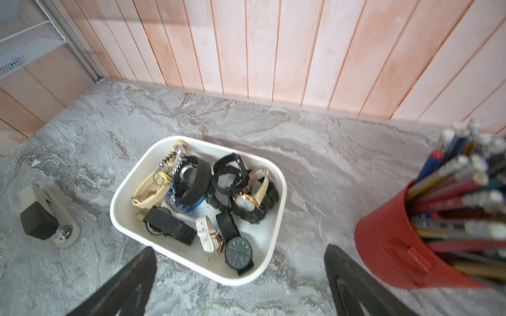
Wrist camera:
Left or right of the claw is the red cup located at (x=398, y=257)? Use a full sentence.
With the gripper as reference, the red cup located at (x=398, y=257) sits to the right.
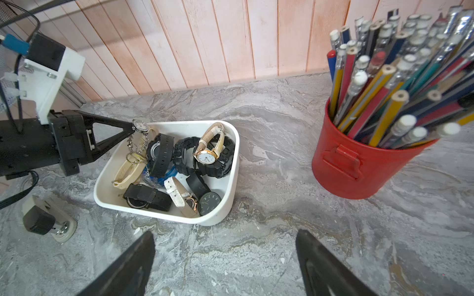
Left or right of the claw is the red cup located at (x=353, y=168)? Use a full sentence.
With the gripper as reference, the red cup located at (x=353, y=168) sits to the right.
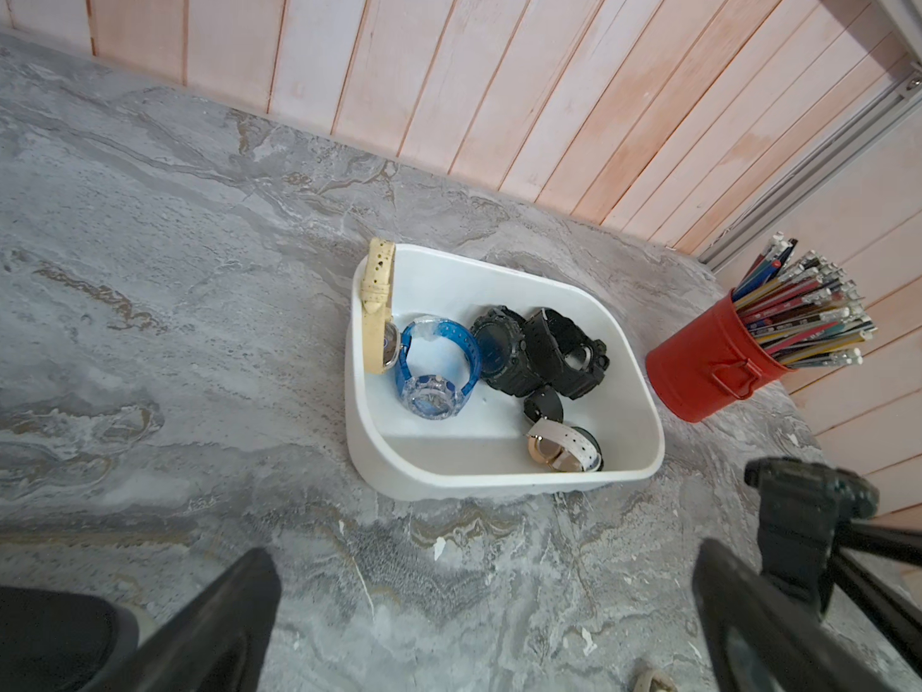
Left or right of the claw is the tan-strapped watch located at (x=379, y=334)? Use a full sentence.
With the gripper as reference, the tan-strapped watch located at (x=379, y=334) sits to the left.
